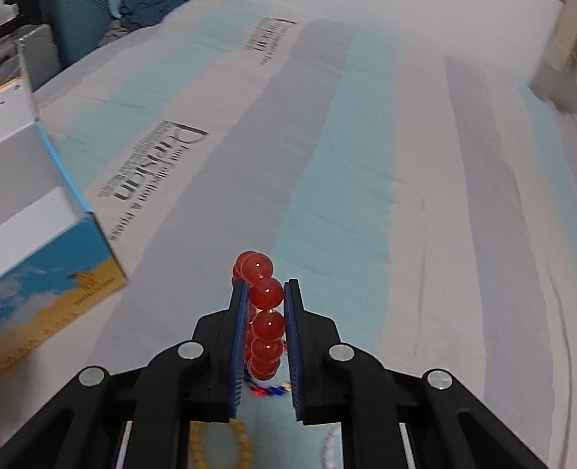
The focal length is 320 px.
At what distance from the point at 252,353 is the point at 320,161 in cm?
42.4

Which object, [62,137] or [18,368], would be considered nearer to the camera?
[18,368]

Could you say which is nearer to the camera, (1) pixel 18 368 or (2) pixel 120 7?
(1) pixel 18 368

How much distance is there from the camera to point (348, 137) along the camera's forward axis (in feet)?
1.851

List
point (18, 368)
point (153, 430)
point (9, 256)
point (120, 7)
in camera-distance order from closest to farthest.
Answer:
point (153, 430)
point (18, 368)
point (9, 256)
point (120, 7)

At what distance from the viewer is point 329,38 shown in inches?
31.59

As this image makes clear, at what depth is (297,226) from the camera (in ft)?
1.392

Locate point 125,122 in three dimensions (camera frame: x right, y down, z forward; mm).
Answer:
(-308, -209, 522)

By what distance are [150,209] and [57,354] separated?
0.228 m

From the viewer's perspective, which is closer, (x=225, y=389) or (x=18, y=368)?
(x=225, y=389)

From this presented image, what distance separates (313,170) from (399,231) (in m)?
0.164

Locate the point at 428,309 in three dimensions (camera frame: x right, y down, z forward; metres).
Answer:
(0.174, 0.094, 0.366)

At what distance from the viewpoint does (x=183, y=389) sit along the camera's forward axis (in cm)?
6.5

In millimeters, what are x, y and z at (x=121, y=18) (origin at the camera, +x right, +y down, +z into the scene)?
(-558, -724, 795)

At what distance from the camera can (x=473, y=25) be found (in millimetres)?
768

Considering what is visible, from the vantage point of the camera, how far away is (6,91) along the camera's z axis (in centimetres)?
39.5

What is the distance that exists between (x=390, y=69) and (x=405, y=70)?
5.3 cm

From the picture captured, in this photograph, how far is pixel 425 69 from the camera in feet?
2.537

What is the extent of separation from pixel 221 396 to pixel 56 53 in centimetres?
105.9

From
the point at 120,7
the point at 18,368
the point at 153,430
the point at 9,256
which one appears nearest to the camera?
the point at 153,430

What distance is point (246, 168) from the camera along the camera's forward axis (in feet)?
1.572

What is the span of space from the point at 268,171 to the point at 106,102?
15.79 inches

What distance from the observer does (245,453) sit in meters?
0.250
